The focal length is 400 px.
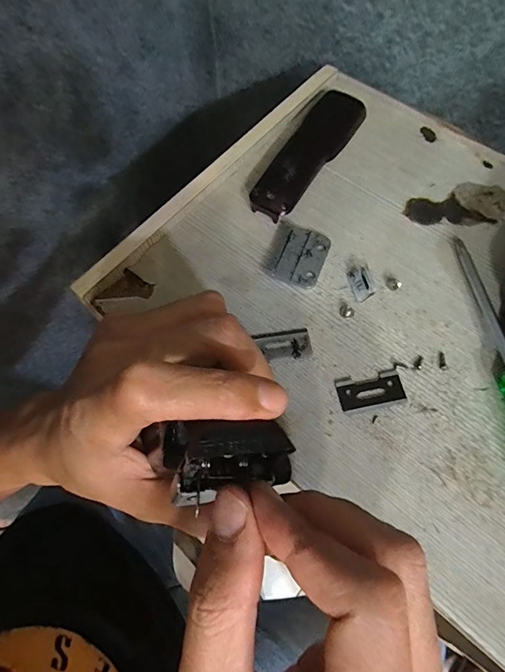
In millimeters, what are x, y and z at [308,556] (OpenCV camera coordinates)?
(16, 62, 113)

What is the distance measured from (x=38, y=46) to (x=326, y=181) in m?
0.306

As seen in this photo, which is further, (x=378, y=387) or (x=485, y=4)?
(x=485, y=4)

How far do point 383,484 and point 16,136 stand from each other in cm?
45.8

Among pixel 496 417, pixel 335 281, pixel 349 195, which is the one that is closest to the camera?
pixel 496 417

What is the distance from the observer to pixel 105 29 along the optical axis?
1.379ft

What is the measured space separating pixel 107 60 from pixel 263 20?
0.570 ft

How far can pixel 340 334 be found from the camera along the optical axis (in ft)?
0.880

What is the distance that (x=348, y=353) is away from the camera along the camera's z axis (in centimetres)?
26.3

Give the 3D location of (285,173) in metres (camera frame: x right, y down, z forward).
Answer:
(0.025, -0.120, 0.298)

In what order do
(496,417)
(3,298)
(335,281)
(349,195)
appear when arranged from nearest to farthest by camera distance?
(496,417)
(335,281)
(349,195)
(3,298)

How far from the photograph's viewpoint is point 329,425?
24.5 centimetres

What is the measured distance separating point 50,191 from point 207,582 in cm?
48.5

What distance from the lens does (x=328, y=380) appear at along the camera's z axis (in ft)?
0.838

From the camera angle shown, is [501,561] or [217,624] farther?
[501,561]

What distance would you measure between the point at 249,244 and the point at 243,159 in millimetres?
82

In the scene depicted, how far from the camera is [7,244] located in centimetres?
47.0

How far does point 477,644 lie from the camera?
0.200m

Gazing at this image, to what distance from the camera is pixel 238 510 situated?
0.129 metres

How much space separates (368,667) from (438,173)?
324mm

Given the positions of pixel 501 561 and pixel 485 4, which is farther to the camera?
pixel 485 4

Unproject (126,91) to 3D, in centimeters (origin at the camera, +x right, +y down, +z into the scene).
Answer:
(-15.2, -29.6, 48.5)

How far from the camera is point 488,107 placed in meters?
0.334
